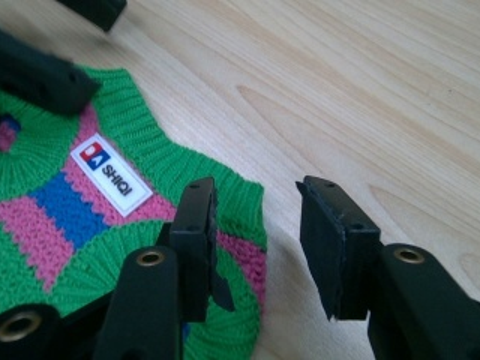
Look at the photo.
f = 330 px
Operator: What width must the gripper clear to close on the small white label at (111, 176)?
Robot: 1.5 cm
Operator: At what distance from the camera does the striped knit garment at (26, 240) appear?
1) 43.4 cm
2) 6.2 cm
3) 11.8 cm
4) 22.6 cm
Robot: 3
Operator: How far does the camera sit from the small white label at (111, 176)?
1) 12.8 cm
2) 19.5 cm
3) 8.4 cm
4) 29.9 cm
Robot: 1
